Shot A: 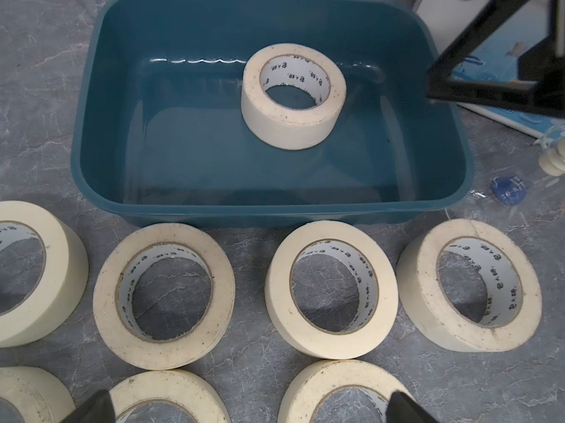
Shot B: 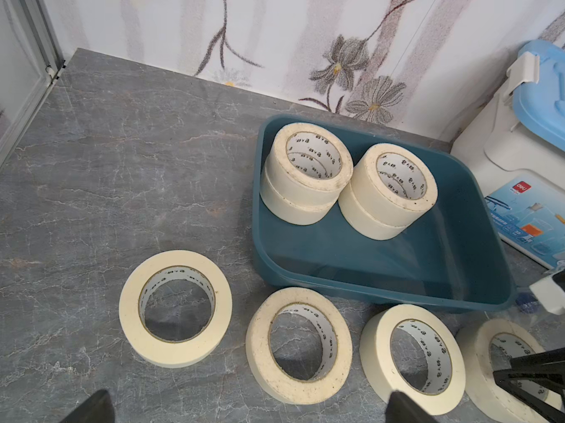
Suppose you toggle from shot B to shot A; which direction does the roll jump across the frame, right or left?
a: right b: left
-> a
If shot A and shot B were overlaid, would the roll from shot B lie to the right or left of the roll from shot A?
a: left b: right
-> a
